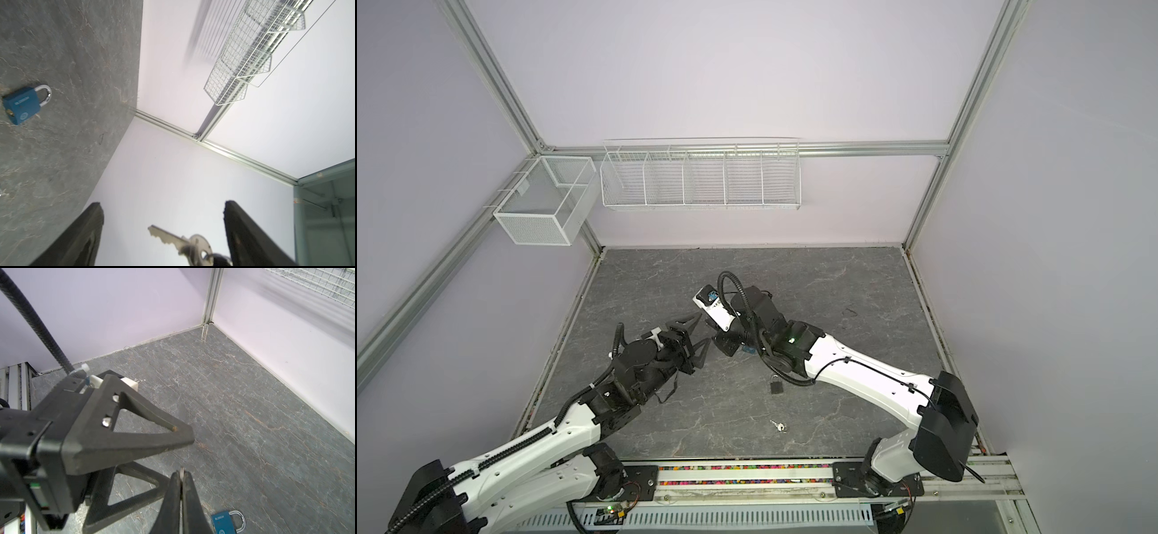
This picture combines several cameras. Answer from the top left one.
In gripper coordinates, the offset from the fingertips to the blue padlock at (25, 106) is 17.4 centimeters to the left, 0.5 centimeters up and 13.9 centimeters forward.
